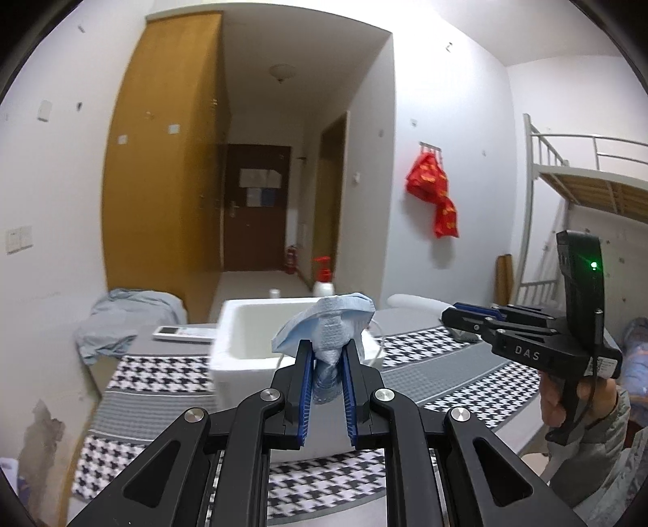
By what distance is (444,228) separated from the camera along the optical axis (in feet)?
5.22

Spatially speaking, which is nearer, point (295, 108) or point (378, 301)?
point (378, 301)

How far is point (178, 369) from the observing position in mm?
406

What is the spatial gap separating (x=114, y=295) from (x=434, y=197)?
216.1 centimetres

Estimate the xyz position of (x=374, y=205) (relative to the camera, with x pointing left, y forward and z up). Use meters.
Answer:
(-0.344, 1.705, 0.551)

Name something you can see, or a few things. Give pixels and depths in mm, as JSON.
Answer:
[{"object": "folded blue mask", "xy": [328, 324], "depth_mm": 109}, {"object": "white foam box", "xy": [243, 324], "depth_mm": 348}, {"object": "houndstooth mat", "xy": [162, 373], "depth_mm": 383}]

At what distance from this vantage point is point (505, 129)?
1645mm

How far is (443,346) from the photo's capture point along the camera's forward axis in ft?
1.87

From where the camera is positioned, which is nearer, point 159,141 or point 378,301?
point 159,141

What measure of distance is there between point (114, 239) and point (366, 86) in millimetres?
2211

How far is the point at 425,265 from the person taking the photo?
172.7 centimetres

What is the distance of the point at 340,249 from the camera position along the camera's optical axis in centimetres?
232.2

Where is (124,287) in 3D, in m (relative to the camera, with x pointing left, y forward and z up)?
(1.271, 1.202, -0.032)

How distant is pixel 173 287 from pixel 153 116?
1.08m

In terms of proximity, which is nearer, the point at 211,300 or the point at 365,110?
the point at 365,110

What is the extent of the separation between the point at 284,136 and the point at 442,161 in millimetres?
2861

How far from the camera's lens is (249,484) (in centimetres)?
3.9

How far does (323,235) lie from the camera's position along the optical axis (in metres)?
2.99
